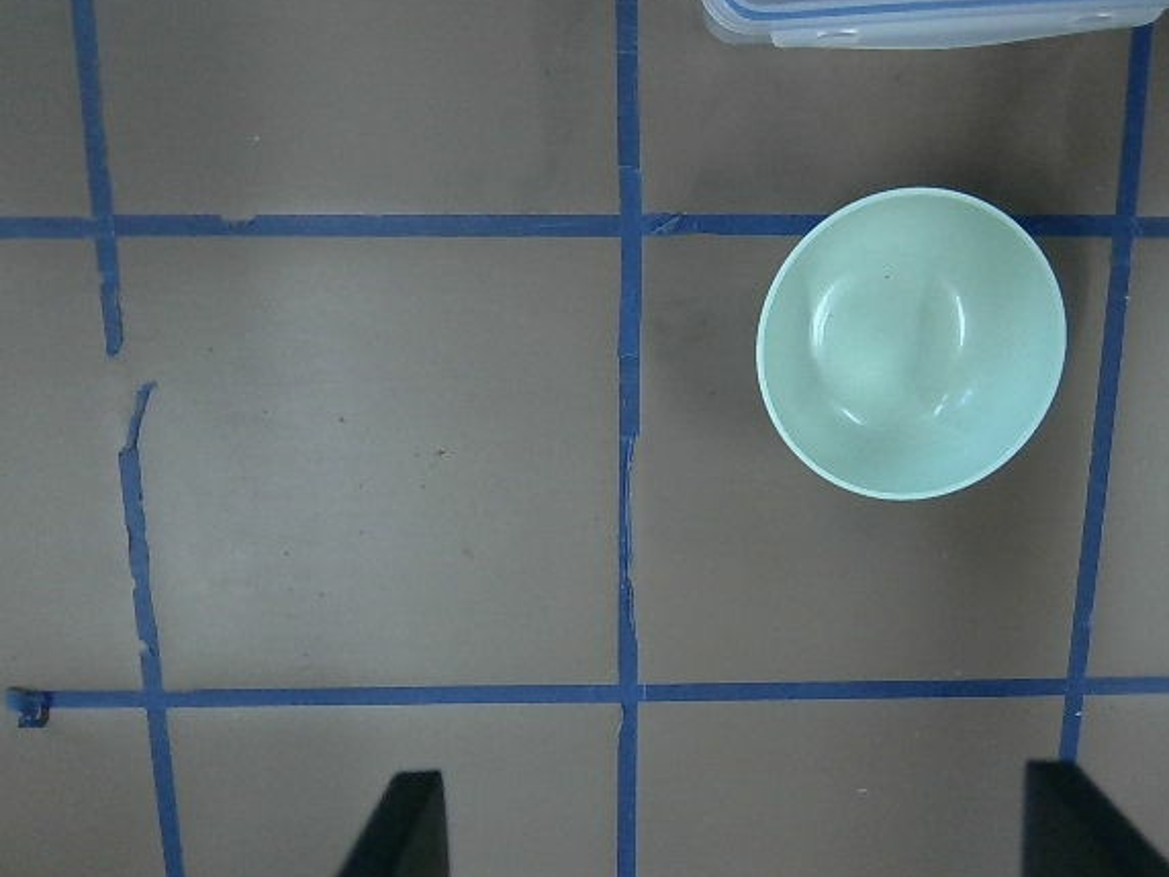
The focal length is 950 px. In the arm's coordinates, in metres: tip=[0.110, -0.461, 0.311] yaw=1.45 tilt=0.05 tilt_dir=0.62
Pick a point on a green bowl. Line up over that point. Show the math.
Green bowl: at (910, 326)
Going straight down, the gripper lands at: (663, 467)
Error right in the image: about 0.122 m
Error up in the image: about 0.067 m
Image right, in the arm's axes = (cos(yaw), sin(yaw)) = (cos(1.45), sin(1.45)) = (0.121, 0.993)
Image up, in the arm's axes = (-sin(yaw), cos(yaw)) = (-0.993, 0.121)
Move = error right * image right + error up * image up = 0.122 * (0.121, 0.993) + 0.067 * (-0.993, 0.121) = (-0.052, 0.129) m
Target = tip + move = (0.110, -0.461) + (-0.052, 0.129) = (0.058, -0.332) m
Length of the move = sqrt((-0.052)^2 + 0.129^2) = 0.139 m
Already lined up (within 0.02 m)? 0.139 >= 0.02, so no
